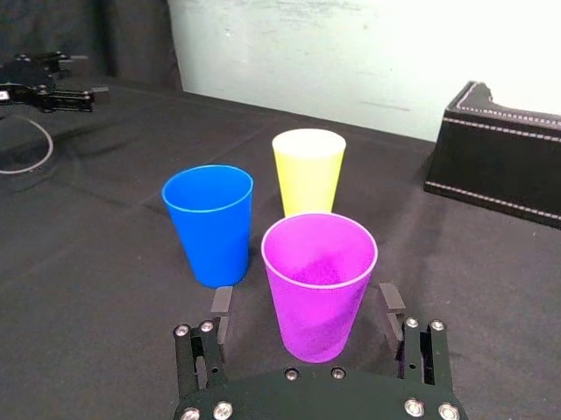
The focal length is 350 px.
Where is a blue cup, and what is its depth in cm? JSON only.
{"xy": [211, 223], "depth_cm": 22.3}
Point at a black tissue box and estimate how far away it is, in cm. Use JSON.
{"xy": [504, 167], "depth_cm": 32.9}
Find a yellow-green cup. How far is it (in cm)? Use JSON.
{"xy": [308, 171], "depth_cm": 28.4}
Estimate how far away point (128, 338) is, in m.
0.235
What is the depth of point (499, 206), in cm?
35.0
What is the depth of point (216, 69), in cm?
99.0
